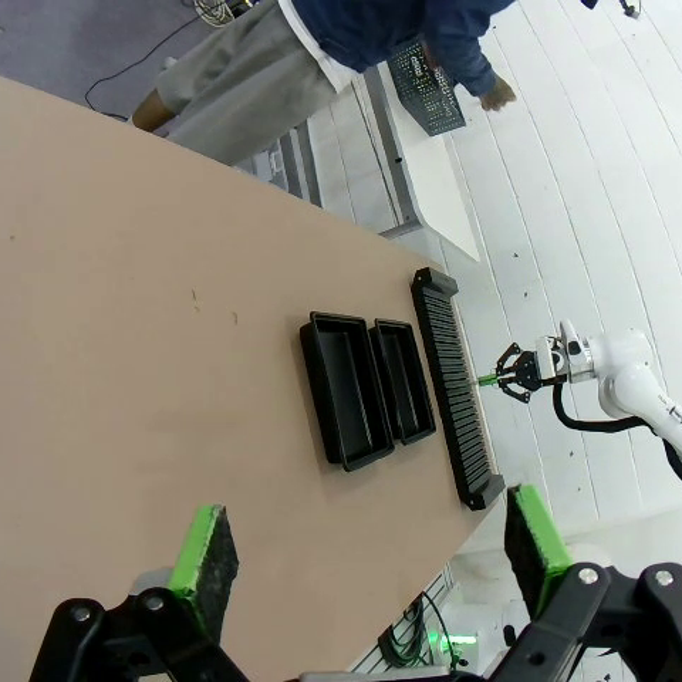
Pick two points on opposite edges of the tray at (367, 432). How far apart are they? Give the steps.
Real size ≈ 18.7 cm
Edges: (329, 315), (363, 464)
Size in pixels = √((363 − 329)² + (464 − 315)²) = 153 px
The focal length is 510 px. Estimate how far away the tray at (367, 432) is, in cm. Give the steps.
Depth = focal length × real size / size in pixels = 510 × 18.7 / 153 = 62.3 cm
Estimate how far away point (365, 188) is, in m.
2.45
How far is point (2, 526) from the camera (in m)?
0.24
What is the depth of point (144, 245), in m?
0.41
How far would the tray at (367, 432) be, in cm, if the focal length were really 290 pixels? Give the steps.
Depth = focal length × real size / size in pixels = 290 × 18.7 / 153 = 35.4 cm
